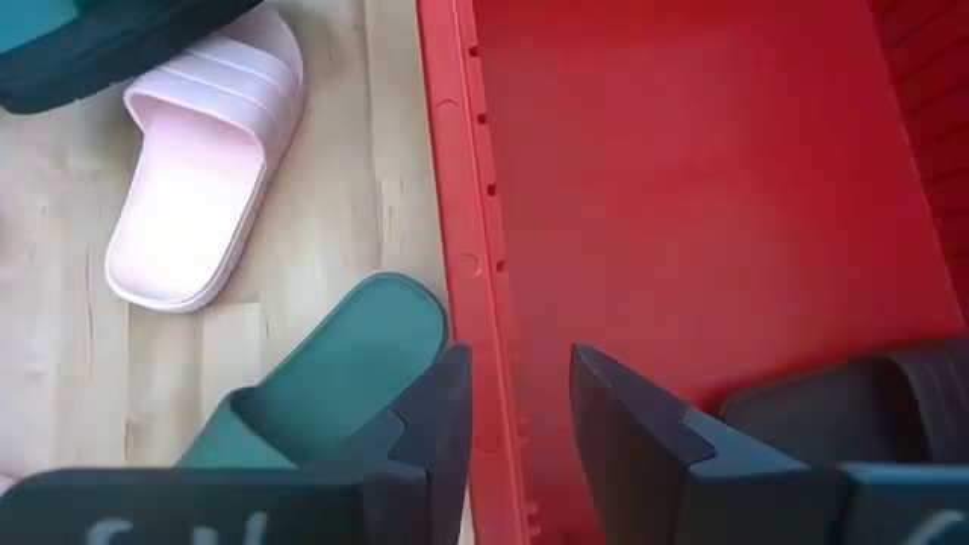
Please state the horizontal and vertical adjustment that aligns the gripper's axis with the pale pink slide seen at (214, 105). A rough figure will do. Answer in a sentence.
It needs 20 cm left and 5 cm up.
